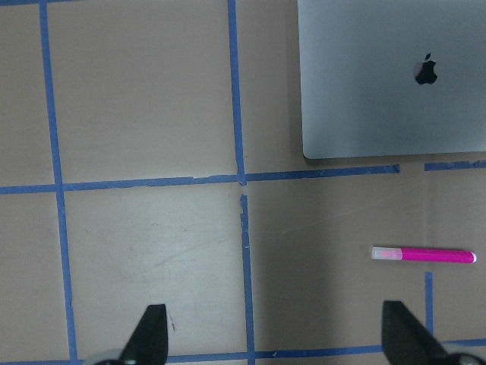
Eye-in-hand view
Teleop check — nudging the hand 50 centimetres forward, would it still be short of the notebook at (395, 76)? No.
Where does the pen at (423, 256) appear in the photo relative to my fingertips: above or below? In the photo, the pen at (423, 256) is above the fingertips.
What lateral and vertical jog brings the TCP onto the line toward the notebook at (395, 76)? Translate 17.5 centimetres to the right and 16.0 centimetres up.
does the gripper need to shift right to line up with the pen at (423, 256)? Yes.
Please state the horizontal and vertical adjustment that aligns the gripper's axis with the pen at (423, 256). In gripper coordinates, pointing the fingers straight at the pen at (423, 256) calls for a shift of 21.8 centimetres to the right and 7.1 centimetres down.
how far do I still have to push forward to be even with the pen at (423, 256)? It's 29.5 centimetres.
